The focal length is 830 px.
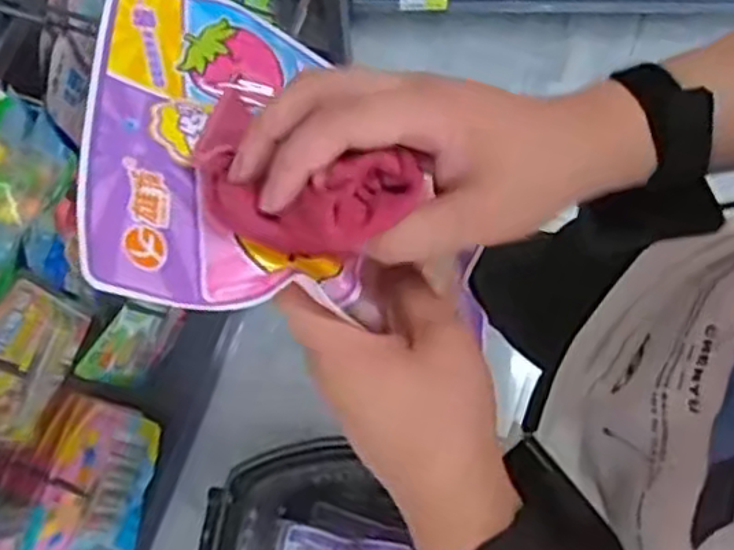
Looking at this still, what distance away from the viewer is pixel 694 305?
381 mm

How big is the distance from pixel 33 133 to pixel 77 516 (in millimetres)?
495

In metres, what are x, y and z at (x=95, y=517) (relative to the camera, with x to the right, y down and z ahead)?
(-0.347, 0.306, 1.125)

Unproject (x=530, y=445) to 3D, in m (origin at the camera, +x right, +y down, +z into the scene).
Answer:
(0.082, 0.083, 0.420)

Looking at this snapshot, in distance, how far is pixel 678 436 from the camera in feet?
1.158

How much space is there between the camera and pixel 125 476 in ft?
3.818

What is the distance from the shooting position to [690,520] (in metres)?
0.319

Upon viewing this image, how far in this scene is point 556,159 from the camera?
0.345m

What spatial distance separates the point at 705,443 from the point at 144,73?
297mm

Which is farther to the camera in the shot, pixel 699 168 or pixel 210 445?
pixel 210 445

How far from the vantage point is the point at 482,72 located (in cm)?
149.7

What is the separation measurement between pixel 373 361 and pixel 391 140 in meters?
0.104

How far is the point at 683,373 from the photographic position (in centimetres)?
36.4

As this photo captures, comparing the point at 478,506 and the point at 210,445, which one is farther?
the point at 210,445

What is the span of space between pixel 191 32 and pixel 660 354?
28.0cm

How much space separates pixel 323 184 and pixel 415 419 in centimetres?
11.6

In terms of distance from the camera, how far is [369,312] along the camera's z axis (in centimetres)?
41.0

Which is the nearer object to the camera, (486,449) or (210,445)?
(486,449)

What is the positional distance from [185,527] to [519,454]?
1.085 m

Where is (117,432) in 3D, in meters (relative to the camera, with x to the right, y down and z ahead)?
(-0.326, 0.202, 1.136)

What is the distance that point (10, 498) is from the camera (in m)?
1.006
